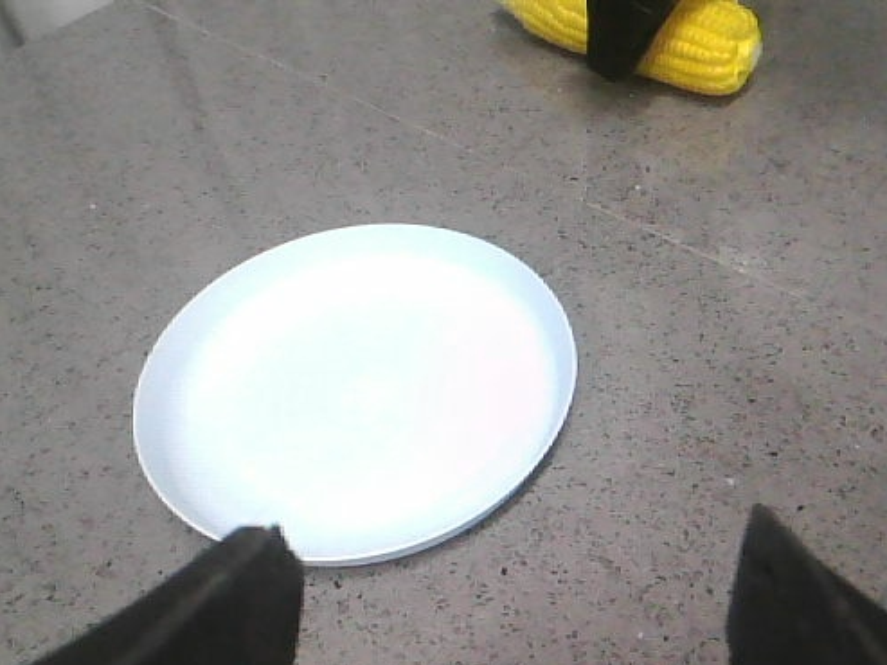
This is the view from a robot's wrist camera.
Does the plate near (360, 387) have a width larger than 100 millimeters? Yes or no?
yes
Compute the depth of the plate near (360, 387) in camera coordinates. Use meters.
about 0.386 meters
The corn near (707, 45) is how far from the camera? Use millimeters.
about 484 millimeters
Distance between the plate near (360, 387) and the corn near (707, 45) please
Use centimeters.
about 27.3 centimeters
